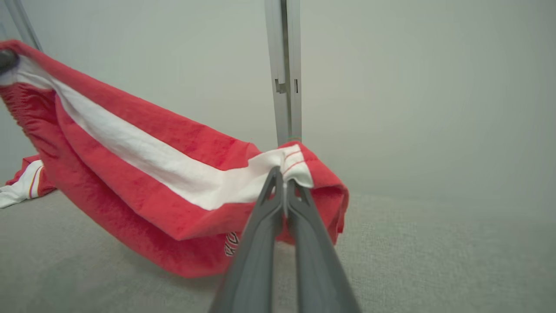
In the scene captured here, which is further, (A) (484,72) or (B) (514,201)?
(B) (514,201)

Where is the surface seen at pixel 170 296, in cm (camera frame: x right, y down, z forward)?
(-10.9, 14.4, 21.3)

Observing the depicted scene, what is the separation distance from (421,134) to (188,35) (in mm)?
683

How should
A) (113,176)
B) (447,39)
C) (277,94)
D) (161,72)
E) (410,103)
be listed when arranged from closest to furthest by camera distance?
(113,176) → (447,39) → (410,103) → (277,94) → (161,72)

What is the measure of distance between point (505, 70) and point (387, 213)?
1.388 ft

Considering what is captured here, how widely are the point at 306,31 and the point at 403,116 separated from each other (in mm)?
315

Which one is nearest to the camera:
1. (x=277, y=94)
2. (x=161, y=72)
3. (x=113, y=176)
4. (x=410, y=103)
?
(x=113, y=176)

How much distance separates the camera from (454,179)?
55.0 centimetres

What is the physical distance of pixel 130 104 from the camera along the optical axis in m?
0.160

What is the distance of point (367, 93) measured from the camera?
0.532 meters

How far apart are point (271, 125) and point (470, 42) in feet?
1.628

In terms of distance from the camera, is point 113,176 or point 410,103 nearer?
point 113,176

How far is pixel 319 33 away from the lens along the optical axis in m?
0.505

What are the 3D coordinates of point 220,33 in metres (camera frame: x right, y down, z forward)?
(-0.158, -0.329, 0.576)

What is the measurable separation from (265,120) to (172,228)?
21.06 inches

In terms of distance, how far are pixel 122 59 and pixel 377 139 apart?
2.836 ft

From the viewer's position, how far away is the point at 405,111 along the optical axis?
1.707 feet

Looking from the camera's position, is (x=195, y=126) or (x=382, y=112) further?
(x=382, y=112)

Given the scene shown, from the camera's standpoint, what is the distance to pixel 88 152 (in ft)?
0.519

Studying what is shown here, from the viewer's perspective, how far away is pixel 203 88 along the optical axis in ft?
2.216

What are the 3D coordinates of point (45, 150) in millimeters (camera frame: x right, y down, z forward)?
(-184, -3, 161)

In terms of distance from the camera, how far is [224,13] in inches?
21.55

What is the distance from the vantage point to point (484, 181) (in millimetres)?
527
